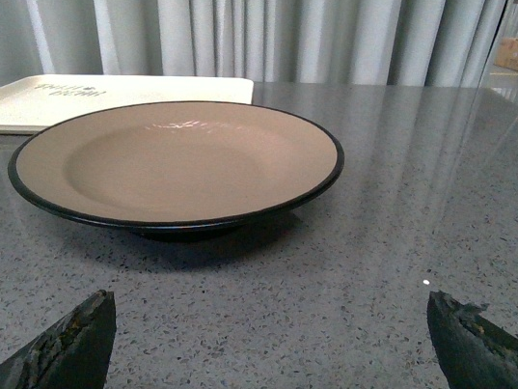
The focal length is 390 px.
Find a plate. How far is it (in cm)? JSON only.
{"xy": [179, 157], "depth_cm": 32.4}
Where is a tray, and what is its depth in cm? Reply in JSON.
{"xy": [87, 100], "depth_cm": 55.1}
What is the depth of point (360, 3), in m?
0.636
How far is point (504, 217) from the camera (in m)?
0.285
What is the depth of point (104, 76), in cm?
67.8
